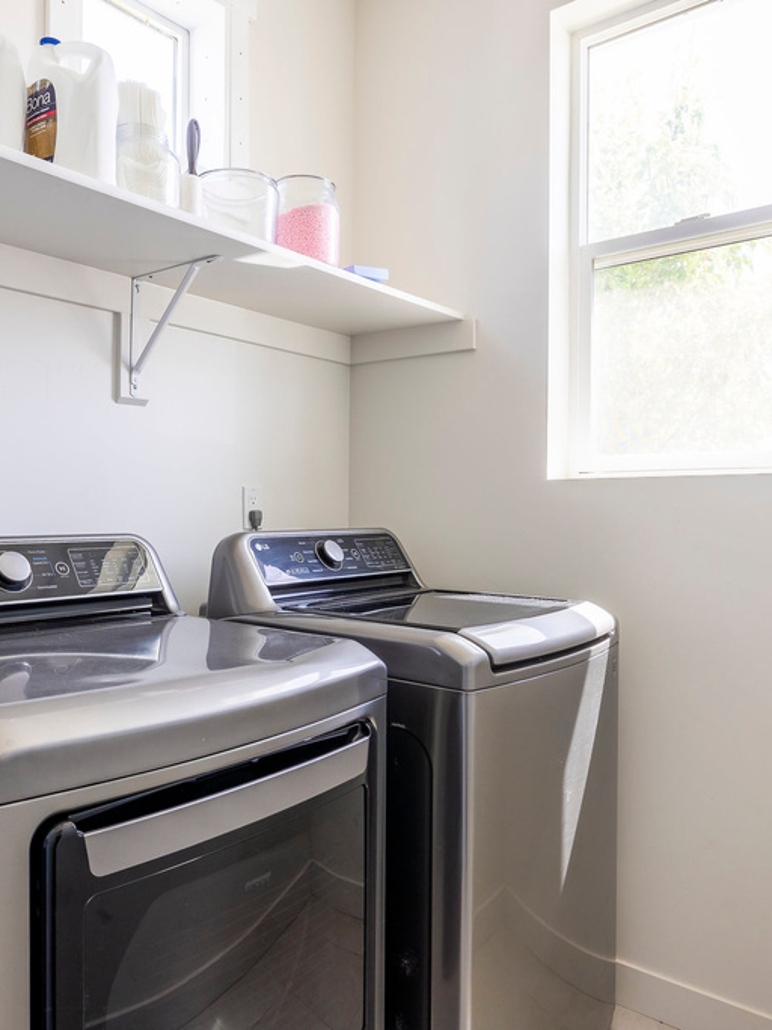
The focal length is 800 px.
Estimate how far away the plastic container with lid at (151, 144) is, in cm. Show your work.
Edge pixels: (148, 86), (148, 199)
True span ≈ 19.0 cm
Span in the image = 199 − 86 = 113 px
Distance = focal length × true span ÷ span in the image = 800 × 19.0 ÷ 113 = 134.5 cm
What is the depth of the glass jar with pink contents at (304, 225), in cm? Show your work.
Edge pixels: (313, 174), (313, 259)
True span ≈ 18.7 cm
Span in the image = 259 − 174 = 85 px
Distance = focal length × true span ÷ span in the image = 800 × 18.7 ÷ 85 = 176.0 cm
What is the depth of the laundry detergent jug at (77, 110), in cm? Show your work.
Edge pixels: (74, 41), (70, 169)
True span ≈ 20.0 cm
Span in the image = √((74 − 70)² + (169 − 41)²) = 128 px
Distance = focal length × true span ÷ span in the image = 800 × 20.0 ÷ 128 = 125.0 cm
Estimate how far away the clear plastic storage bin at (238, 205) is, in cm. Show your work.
Edge pixels: (199, 205), (277, 205)
True span ≈ 15.7 cm
Span in the image = 277 − 199 = 78 px
Distance = focal length × true span ÷ span in the image = 800 × 15.7 ÷ 78 = 161.0 cm
